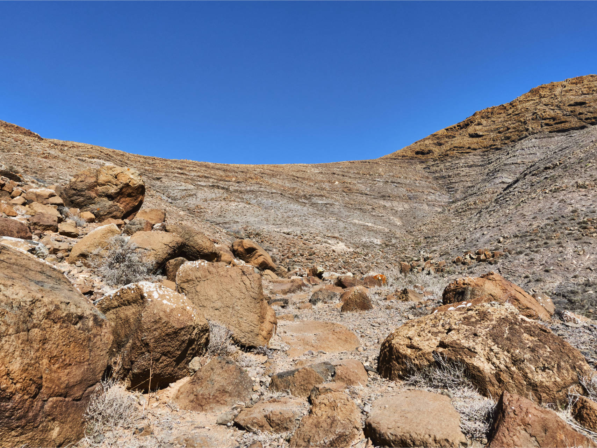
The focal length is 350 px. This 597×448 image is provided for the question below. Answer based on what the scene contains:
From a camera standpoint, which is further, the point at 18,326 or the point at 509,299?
the point at 509,299

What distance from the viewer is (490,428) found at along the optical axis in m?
2.22

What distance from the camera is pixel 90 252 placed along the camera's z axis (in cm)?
547

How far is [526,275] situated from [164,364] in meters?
9.21

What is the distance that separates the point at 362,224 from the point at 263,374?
16.8m

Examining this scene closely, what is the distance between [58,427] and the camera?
7.10ft

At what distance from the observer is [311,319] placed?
21.1 ft

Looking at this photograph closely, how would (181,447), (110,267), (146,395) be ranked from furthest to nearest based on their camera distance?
(110,267)
(146,395)
(181,447)

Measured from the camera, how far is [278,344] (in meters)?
4.75

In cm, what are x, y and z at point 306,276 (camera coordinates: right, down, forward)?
(27, 173, 1143)

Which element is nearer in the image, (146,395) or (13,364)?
(13,364)

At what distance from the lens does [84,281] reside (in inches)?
184

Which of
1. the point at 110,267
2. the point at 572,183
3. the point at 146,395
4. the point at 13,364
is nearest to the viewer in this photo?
the point at 13,364

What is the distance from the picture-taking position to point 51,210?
6.81 meters

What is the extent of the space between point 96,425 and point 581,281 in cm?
948

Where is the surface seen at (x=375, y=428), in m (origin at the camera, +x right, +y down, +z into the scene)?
(0.51, 1.36, 2.32)

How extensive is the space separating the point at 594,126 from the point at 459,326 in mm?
38009

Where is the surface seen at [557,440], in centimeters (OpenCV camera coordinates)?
(150, 125, 204)

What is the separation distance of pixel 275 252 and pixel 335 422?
11.5 m

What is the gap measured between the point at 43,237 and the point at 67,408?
14.9 feet

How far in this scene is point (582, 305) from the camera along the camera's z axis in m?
6.87

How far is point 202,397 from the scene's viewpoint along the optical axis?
305 centimetres

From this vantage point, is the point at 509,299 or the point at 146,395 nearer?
the point at 146,395
